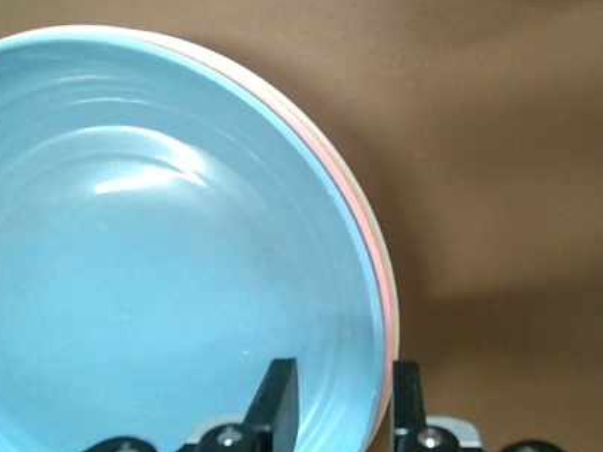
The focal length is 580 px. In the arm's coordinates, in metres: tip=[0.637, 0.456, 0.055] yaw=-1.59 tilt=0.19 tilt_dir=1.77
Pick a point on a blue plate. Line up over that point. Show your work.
Blue plate: pixel (129, 289)
Where the gripper would land: (364, 359)
Gap right in the image ≈ -0.090 m
Gap up in the image ≈ 0.015 m
Image right, in the arm's axes = (cos(yaw), sin(yaw)) = (cos(-1.59), sin(-1.59)) = (-0.019, -1.000)
Image up, in the arm's axes = (-sin(yaw), cos(yaw)) = (1.000, -0.019)
Move = gap right * image right + gap up * image up = -0.090 * (-0.019, -1.000) + 0.015 * (1.000, -0.019) = (0.017, 0.090) m
Goal = tip + move = (0.637, 0.456) + (0.017, 0.090) = (0.654, 0.546) m
Distance to move = sqrt(0.017^2 + 0.090^2) = 0.092 m
Lined up before the move (within 0.02 m)? 0.092 >= 0.02, so no
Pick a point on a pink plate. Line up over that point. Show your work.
Pink plate: pixel (350, 202)
Where the gripper would land: (364, 359)
Gap right in the image ≈ -0.002 m
Gap up in the image ≈ 0.054 m
Image right, in the arm's axes = (cos(yaw), sin(yaw)) = (cos(-1.59), sin(-1.59)) = (-0.019, -1.000)
Image up, in the arm's axes = (-sin(yaw), cos(yaw)) = (1.000, -0.019)
Move = gap right * image right + gap up * image up = -0.002 * (-0.019, -1.000) + 0.054 * (1.000, -0.019) = (0.054, 0.001) m
Goal = tip + move = (0.637, 0.456) + (0.054, 0.001) = (0.691, 0.457) m
Distance to move = sqrt(0.054^2 + 0.001^2) = 0.054 m
Lined up before the move (within 0.02 m)? 0.054 >= 0.02, so no
